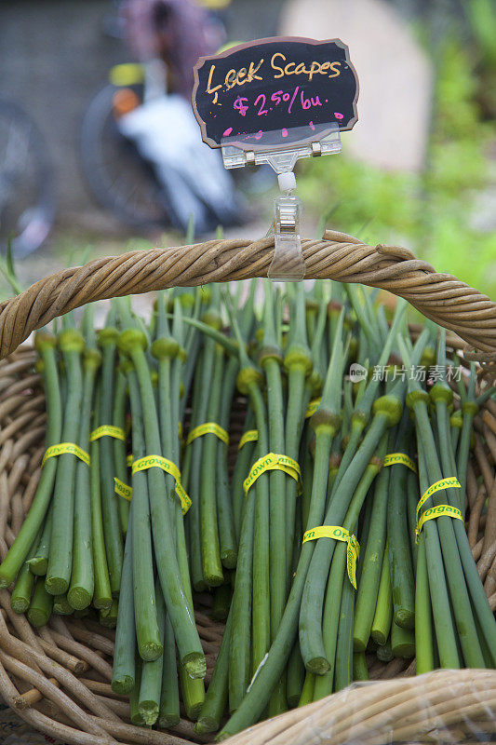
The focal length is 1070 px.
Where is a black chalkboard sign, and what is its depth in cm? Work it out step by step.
Pixel: (274, 90)
Endpoints: (193, 101), (356, 79)
Span in pixels = √((356 - 193)² + (101 - 79)²) = 164 px
Real span ≈ 9.1 cm
Distance = focal length × real span / span in pixels = 1070 × 9.1 / 164 = 59.4 cm
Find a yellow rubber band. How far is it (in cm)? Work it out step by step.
Pixel: (339, 536)
Endpoints: (319, 525), (356, 562)
Span in pixels = √((356 - 319)² + (562 - 525)²) = 52 px
Real span ≈ 2.9 cm
Distance = focal length × real span / span in pixels = 1070 × 2.9 / 52 = 59.7 cm
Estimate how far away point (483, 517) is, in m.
0.63
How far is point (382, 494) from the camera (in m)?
0.63
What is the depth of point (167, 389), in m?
0.66
